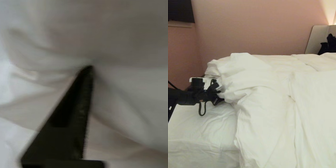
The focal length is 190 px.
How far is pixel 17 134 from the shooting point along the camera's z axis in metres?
0.222

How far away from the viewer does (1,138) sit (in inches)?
9.30

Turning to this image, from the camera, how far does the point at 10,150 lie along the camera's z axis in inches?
8.79
